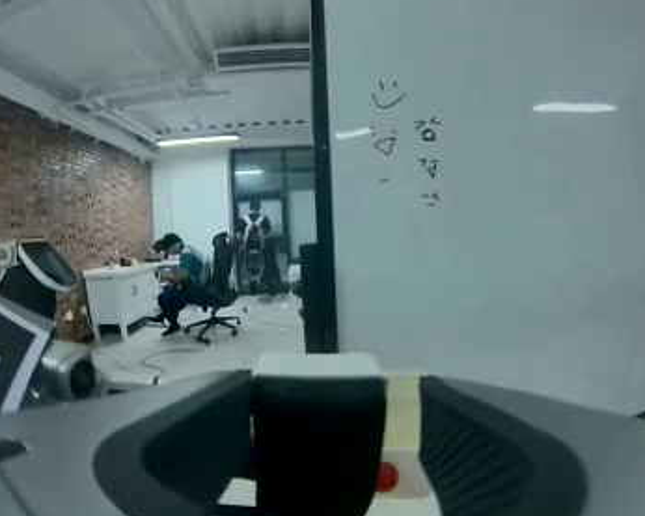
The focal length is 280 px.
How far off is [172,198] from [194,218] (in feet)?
1.582

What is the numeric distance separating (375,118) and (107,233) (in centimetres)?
388.5

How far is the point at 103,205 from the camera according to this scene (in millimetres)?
2971

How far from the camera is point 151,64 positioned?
199.0cm

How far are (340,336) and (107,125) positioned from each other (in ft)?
12.977

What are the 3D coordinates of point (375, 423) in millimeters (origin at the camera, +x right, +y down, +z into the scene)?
(18, 57, 89)

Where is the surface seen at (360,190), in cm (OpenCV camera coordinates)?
(4.4, -7.8, 32.0)

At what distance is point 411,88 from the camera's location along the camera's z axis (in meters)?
0.294

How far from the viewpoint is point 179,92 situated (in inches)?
96.12

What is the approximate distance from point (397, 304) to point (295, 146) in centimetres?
357.7

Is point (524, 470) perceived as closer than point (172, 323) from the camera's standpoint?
Yes

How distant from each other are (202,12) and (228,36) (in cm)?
36.2

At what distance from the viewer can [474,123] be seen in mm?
286

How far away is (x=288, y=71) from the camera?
2.215 meters

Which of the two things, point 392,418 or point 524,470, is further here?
point 392,418

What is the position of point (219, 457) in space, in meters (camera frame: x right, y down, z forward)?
(-0.030, 0.058, 0.072)

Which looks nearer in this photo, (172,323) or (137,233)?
(172,323)

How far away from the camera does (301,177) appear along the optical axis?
356.7 centimetres

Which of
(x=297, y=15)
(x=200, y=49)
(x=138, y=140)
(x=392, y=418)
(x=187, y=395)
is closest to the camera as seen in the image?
(x=187, y=395)

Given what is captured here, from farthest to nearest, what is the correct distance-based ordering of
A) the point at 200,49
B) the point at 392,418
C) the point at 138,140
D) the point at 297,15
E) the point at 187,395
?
the point at 138,140 > the point at 200,49 > the point at 297,15 > the point at 392,418 > the point at 187,395

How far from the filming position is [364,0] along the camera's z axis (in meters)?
0.288

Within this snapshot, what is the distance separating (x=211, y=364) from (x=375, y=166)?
8.075 feet

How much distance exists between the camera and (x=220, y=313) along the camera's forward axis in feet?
11.329
